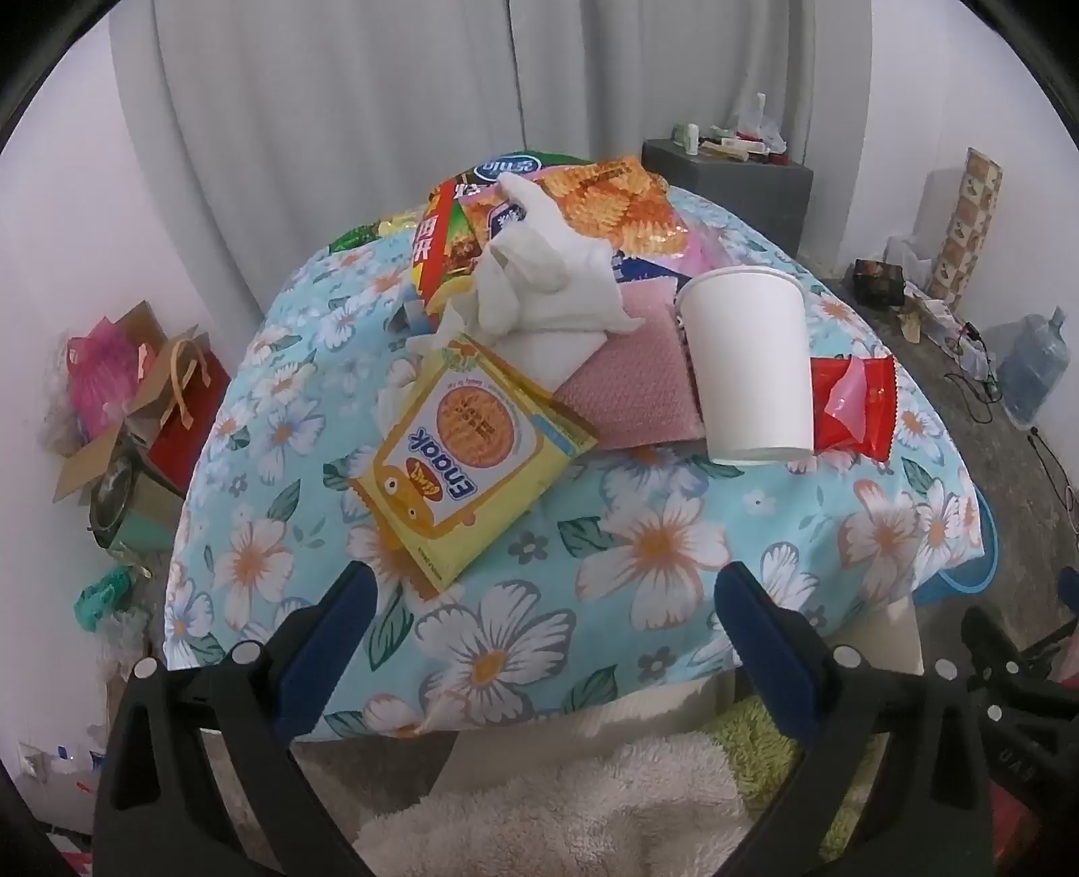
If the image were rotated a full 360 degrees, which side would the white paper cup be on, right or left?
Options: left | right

right

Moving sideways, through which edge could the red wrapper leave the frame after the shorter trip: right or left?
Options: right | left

right

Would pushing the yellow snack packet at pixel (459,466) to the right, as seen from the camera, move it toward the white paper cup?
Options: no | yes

yes

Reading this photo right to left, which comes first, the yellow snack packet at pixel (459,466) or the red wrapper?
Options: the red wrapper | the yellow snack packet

the red wrapper

